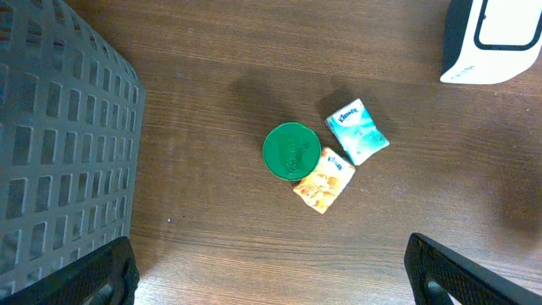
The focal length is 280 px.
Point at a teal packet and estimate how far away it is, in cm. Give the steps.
Position in the image: (351, 124)
Edges: (341, 109), (372, 154)
Apparent size = sqrt((372 - 341)**2 + (154 - 109)**2) = 55 px
Real size ~ 7.2 cm
Distance = focal length * real size / apparent size = 280 * 7.2 / 55 = 36.7 cm
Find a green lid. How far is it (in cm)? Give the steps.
Position in the image: (292, 148)
Edges: (271, 171), (312, 130)
Apparent size = sqrt((312 - 271)**2 + (171 - 130)**2) = 58 px
Real size ~ 6.5 cm
Distance = focal length * real size / apparent size = 280 * 6.5 / 58 = 31.4 cm
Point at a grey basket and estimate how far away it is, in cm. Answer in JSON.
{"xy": [72, 91], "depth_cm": 24.0}
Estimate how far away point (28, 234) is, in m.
0.21
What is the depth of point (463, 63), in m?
0.34
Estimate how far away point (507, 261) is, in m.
0.38
